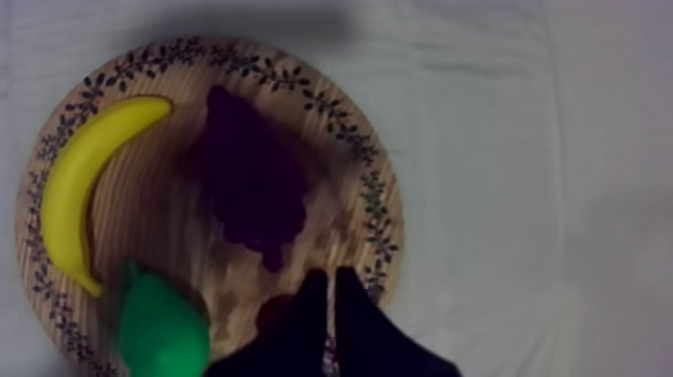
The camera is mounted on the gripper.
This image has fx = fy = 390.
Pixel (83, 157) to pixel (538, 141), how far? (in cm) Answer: 40.6 cm or so.
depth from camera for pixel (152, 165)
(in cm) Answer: 24.9 cm, roughly.
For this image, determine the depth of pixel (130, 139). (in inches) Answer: It's 8.7 in away.
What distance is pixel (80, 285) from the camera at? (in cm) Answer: Roughly 22.9 cm from the viewpoint.
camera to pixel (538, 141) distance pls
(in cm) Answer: I'd say 37.5 cm.
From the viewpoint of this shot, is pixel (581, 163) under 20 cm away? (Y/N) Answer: N
